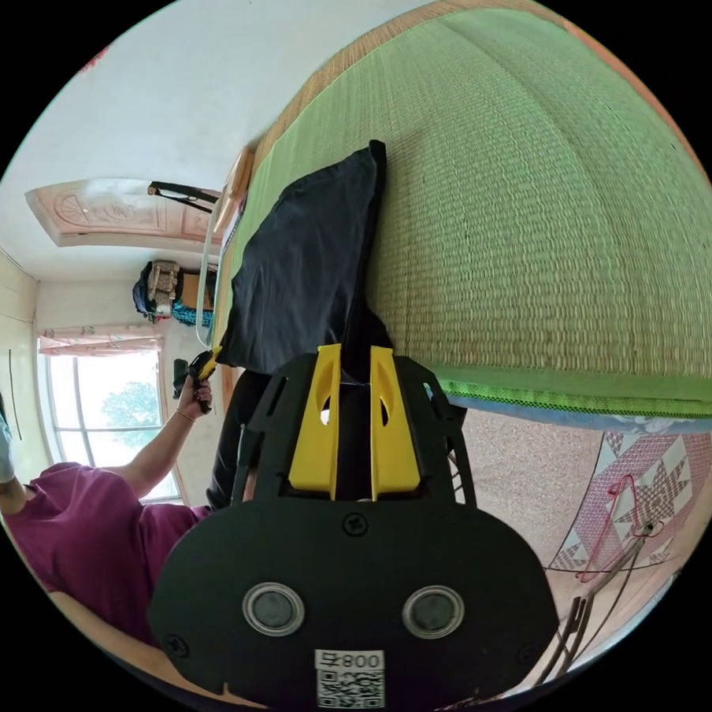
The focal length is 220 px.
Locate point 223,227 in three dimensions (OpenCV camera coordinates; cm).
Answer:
(-82.2, -78.9, 108.0)

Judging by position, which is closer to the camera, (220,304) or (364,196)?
(364,196)

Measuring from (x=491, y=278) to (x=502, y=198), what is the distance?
84mm

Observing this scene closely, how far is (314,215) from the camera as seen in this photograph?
1.156ft

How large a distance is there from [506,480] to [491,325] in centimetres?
87.3

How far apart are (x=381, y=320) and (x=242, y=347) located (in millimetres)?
510

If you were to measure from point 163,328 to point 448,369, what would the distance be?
4.165 m

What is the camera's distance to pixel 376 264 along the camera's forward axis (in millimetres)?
266

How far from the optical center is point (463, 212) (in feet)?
0.585

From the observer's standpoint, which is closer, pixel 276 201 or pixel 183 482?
pixel 276 201

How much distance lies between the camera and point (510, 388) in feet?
0.496

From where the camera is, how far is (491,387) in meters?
0.164

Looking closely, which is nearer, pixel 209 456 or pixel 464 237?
pixel 464 237

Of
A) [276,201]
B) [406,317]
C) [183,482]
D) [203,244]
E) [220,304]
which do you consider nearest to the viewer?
[406,317]

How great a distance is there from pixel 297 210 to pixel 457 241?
37.1 centimetres

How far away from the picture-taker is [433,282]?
0.682 ft

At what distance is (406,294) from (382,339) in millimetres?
56

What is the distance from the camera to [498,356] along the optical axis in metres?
0.158

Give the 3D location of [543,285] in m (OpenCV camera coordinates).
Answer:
(0.146, -0.055, 0.129)

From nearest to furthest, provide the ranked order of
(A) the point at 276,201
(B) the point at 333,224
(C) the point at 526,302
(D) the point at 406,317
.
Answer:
(C) the point at 526,302 → (D) the point at 406,317 → (B) the point at 333,224 → (A) the point at 276,201

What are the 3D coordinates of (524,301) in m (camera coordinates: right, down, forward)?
(0.135, -0.043, 0.142)

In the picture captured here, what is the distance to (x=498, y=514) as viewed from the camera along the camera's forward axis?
25.91 inches

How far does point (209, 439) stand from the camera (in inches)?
130.03
